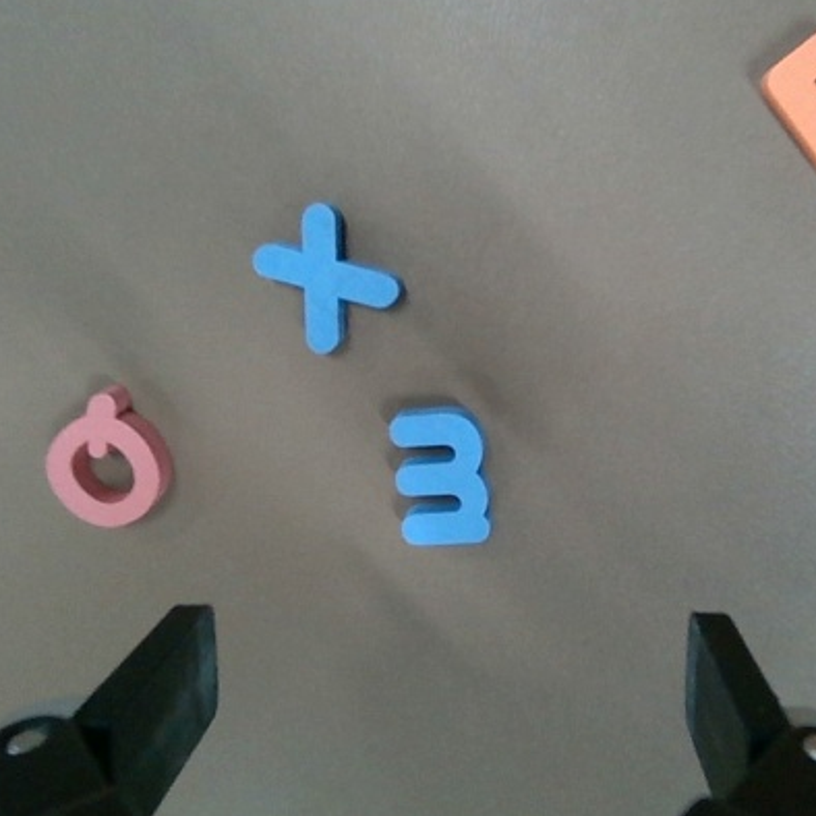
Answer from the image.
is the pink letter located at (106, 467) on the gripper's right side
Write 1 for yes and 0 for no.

0

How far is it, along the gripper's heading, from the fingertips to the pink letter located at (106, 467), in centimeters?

6.6

